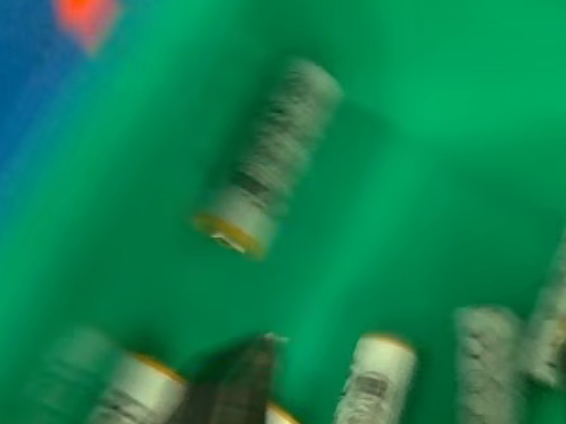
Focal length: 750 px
1. How far from the camera would you say pixel <444, 168> is? (Unit: m) Return JSON.
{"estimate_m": 0.200}
2. Less than 0.3 m from the camera: is that where pixel <221, 221> is? Return JSON.
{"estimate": true}
3. What's the distance from my viewpoint to pixel <346, 351>? (Unit: m) Return JSON.
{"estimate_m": 0.184}
4. What's the 3D distance pixel <274, 272> to pixel <334, 340>? (Unit: m) Return JSON.
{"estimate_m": 0.023}
5. Quick one: depth of pixel <334, 340>? (Unit: m) Return JSON.
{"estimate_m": 0.185}
